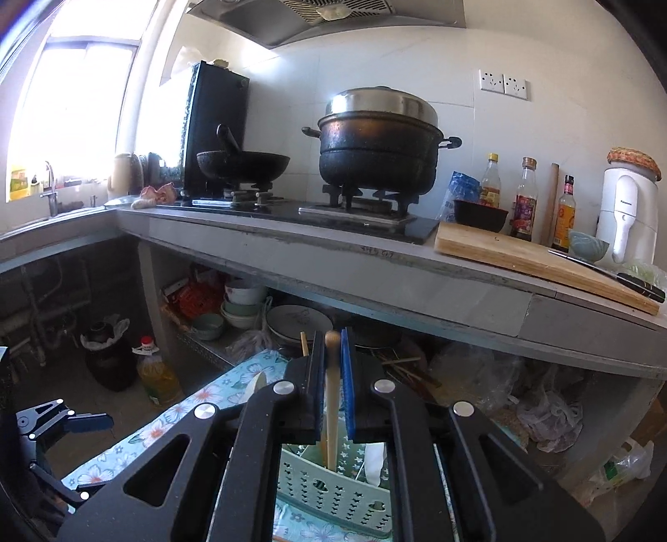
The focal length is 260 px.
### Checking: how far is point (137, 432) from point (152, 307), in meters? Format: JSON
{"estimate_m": 0.641}

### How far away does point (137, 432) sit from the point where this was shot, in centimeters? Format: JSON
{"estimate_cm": 26.1}

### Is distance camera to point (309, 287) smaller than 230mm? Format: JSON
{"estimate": false}

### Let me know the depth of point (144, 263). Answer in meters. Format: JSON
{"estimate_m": 0.741}

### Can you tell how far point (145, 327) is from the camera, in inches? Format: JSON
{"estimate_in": 37.3}

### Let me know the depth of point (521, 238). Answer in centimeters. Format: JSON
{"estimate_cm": 52.5}

